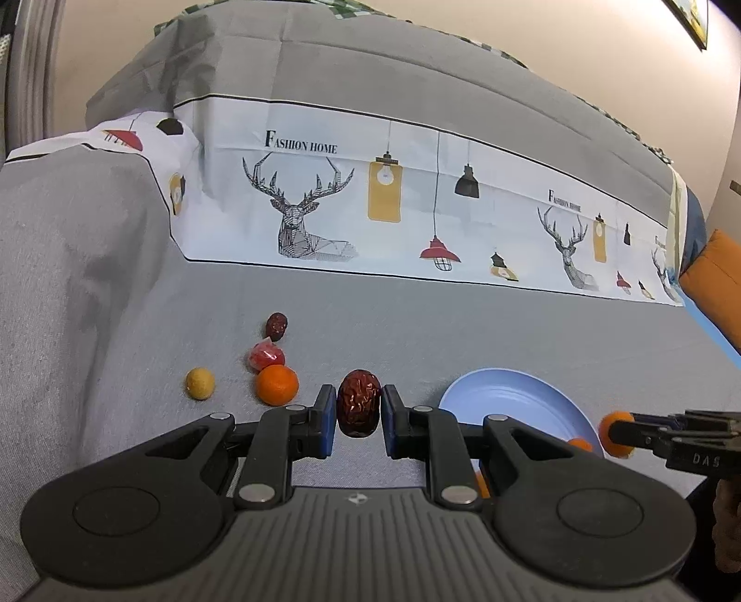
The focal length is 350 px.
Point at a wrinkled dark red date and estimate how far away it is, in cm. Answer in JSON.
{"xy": [358, 402], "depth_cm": 14.1}
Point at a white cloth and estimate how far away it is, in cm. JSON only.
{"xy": [417, 217], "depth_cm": 60.8}
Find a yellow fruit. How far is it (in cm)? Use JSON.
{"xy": [200, 383], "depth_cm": 26.5}
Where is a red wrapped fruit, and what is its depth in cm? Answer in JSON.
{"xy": [265, 356], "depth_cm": 30.7}
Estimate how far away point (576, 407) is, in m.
0.327
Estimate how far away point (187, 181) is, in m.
0.464
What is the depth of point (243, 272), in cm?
44.4
